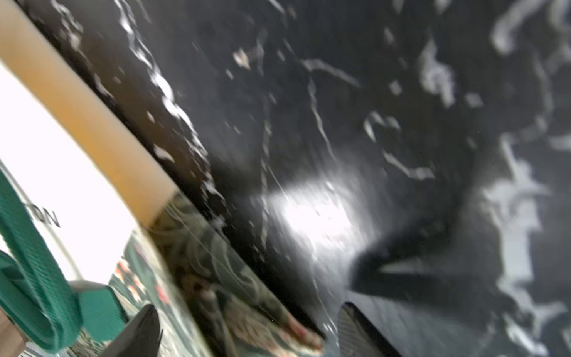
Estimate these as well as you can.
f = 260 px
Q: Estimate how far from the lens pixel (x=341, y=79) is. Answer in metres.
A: around 0.079 metres
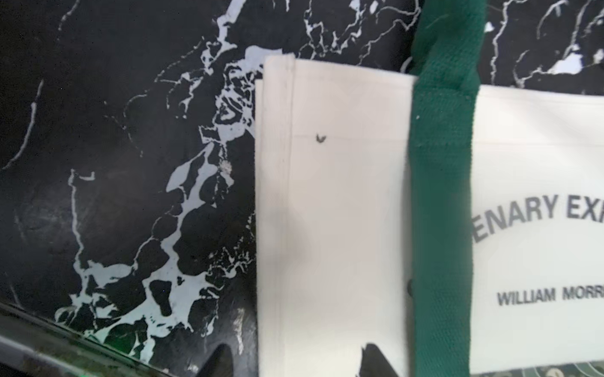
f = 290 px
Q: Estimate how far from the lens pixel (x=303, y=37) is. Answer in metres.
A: around 0.145 metres
